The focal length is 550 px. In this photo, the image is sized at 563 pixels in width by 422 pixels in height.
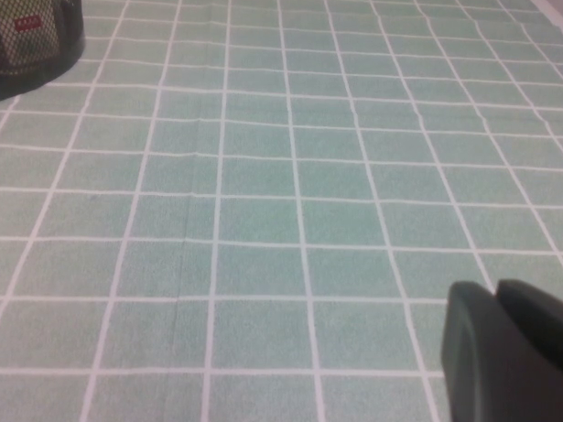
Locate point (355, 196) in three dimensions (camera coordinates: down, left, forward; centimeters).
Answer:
(-0.9, -4.5, 33.7)

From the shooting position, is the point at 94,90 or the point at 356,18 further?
the point at 356,18

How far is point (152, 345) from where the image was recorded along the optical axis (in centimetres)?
24.8

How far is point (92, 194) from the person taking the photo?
326 millimetres

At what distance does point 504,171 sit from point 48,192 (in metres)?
0.283

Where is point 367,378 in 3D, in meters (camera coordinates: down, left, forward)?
(0.073, -0.037, 0.240)

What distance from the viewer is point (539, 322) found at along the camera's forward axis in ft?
0.317

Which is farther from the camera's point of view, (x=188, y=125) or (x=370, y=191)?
(x=188, y=125)

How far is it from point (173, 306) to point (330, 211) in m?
0.109

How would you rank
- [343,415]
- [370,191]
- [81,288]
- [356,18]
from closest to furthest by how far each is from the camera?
1. [343,415]
2. [81,288]
3. [370,191]
4. [356,18]

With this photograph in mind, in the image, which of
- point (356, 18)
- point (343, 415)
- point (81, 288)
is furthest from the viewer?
point (356, 18)

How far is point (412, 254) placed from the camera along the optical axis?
0.987ft

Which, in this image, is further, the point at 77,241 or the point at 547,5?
the point at 547,5

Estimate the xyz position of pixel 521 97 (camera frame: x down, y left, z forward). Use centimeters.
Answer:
(-8.9, -18.7, 44.0)

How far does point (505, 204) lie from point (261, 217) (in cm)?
14.9

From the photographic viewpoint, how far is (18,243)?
29.4cm

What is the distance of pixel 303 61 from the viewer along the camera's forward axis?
0.470m

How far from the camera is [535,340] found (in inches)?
3.55

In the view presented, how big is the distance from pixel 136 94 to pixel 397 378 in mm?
285

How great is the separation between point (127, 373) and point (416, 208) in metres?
0.187

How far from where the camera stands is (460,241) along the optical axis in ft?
1.020

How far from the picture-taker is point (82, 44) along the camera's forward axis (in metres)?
0.453

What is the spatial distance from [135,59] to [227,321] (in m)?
0.280
